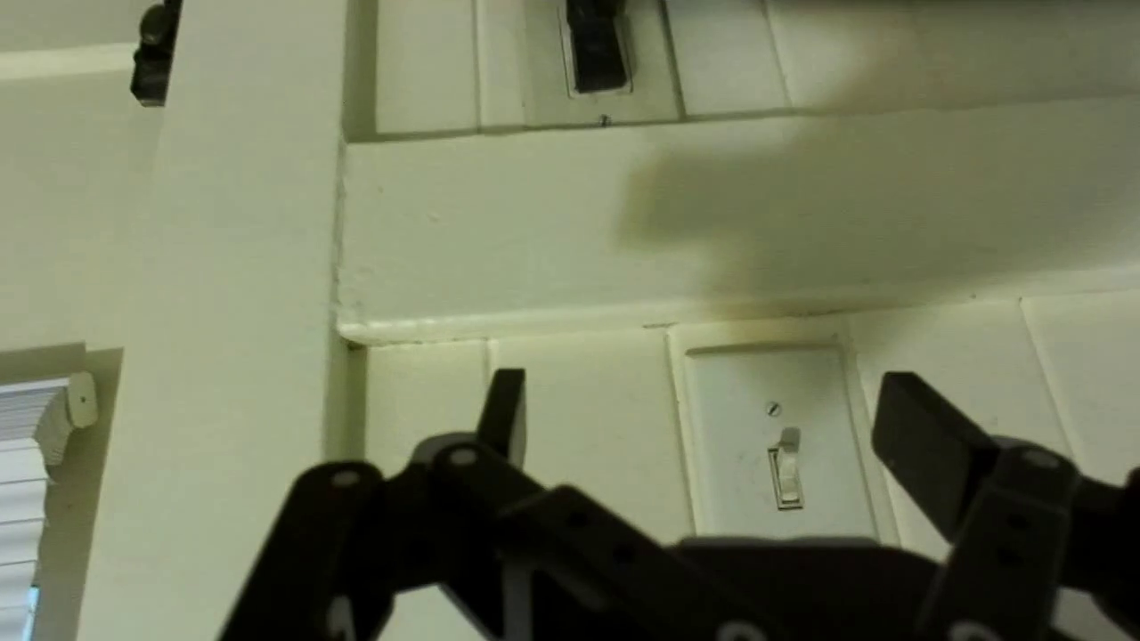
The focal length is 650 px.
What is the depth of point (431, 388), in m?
0.29
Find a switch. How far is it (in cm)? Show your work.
Location: (603, 69)
Opposite edges: (571, 47), (620, 44)
Size in pixels = √((620 − 571)² + (47 − 44)²) = 49 px
Physical size ≈ 2.5 cm
Distance = focal length × physical size / size in pixels = 650 × 2.5 / 49 = 33.2 cm
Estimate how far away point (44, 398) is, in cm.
35.8
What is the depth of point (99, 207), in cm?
44.2
